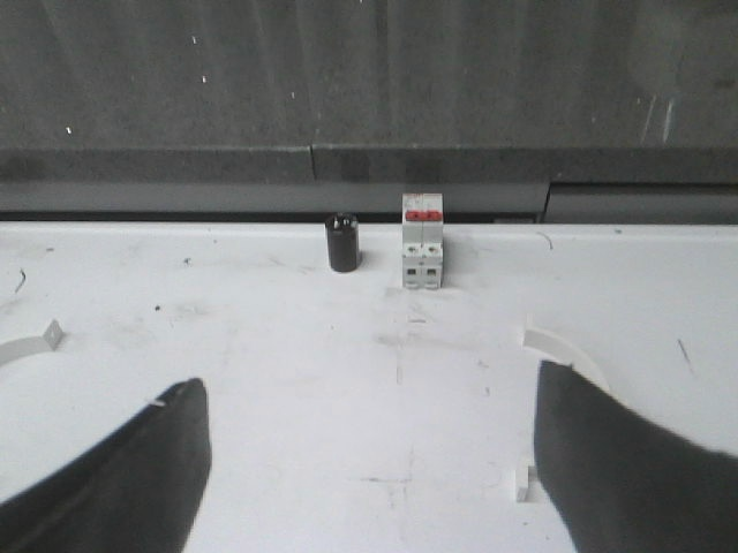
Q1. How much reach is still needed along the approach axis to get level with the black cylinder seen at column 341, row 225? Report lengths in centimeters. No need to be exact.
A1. 39 cm in the pointing direction.

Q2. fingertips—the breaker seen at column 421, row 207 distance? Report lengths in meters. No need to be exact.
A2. 0.38 m away.

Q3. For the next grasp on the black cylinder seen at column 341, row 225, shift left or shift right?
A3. For the black cylinder seen at column 341, row 225, it's left.

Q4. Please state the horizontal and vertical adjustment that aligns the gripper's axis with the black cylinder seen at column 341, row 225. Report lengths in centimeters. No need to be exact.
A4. It's 3 cm to the left and 7 cm down.

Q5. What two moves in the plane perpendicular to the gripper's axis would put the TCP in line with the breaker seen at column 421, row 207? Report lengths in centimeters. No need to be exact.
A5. The alignment correction needed for the breaker seen at column 421, row 207 in the end effector's frame is 4 cm to the right and 6 cm down.

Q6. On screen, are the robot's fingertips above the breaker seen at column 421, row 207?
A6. No.

